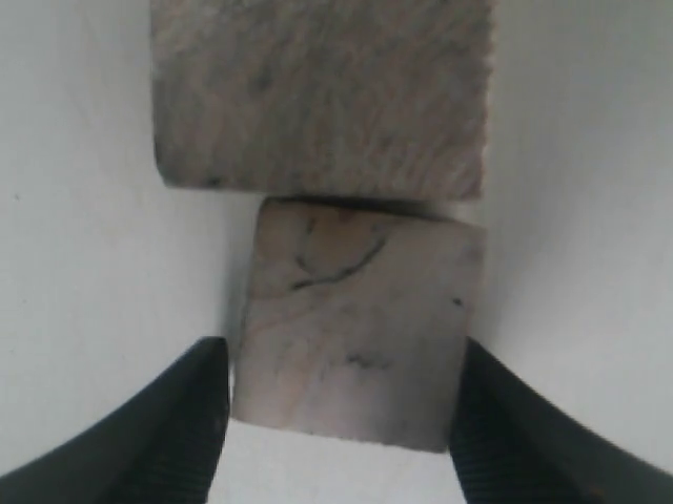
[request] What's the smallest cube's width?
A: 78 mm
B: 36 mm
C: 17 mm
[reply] B: 36 mm
